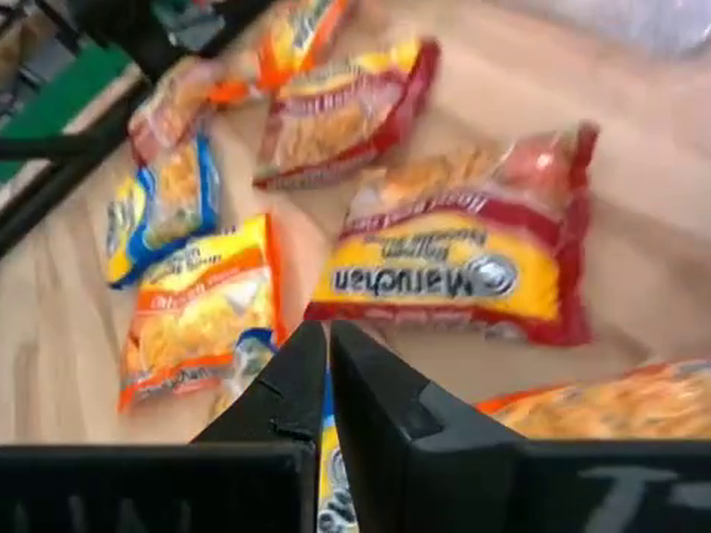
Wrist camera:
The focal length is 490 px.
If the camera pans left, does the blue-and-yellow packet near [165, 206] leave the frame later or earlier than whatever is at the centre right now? later
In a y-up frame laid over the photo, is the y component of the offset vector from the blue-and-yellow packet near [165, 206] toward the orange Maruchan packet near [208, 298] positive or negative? negative
